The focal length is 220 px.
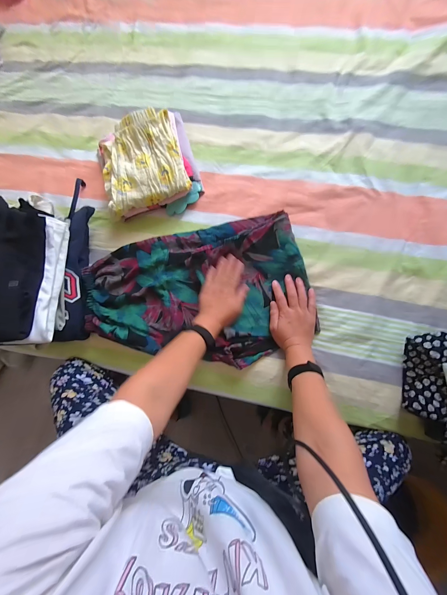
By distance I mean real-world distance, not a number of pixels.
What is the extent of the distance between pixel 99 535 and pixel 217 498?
15.0cm

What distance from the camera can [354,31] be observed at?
596 millimetres

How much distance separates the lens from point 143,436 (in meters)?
0.255

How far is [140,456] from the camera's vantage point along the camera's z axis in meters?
0.247

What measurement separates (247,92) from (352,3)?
1.248ft

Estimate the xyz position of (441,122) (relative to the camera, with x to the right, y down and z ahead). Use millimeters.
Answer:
(517, -416, 531)

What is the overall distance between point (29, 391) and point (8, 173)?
1.048 meters

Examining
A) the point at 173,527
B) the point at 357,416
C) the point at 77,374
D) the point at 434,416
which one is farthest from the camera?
the point at 77,374

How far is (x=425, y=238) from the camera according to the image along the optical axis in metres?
0.513

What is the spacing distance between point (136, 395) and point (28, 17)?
50.92 inches

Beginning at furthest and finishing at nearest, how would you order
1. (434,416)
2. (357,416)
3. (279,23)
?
(279,23), (357,416), (434,416)

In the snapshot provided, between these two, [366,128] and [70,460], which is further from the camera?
[366,128]

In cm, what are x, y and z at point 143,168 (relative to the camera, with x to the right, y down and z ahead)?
(-19.5, -31.3, 54.4)

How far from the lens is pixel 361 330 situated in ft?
1.641

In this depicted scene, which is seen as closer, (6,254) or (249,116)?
(6,254)

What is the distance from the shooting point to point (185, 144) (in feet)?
1.921

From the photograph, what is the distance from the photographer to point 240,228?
0.550m

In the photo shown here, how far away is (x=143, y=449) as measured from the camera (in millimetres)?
252

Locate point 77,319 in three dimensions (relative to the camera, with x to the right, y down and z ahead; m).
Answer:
(-0.356, 0.053, 0.547)

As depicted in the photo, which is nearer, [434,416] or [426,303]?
[434,416]

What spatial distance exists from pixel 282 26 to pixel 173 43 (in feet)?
1.028

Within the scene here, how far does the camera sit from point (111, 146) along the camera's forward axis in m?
0.574

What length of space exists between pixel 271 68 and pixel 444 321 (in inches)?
30.33
